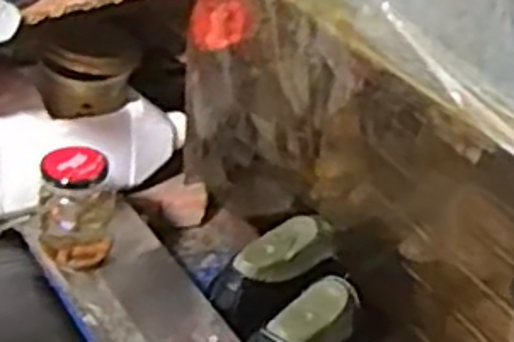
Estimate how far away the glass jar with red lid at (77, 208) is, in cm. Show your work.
Endpoints: (79, 145), (74, 270)
True size ≈ 13.3 cm
Size in the image = √((79 − 74)² + (270 − 145)²) = 125 px
Focal length ≈ 950 px
Distance from the camera = focal length × true size / size in the image = 950 × 13.3 / 125 = 101.1 cm
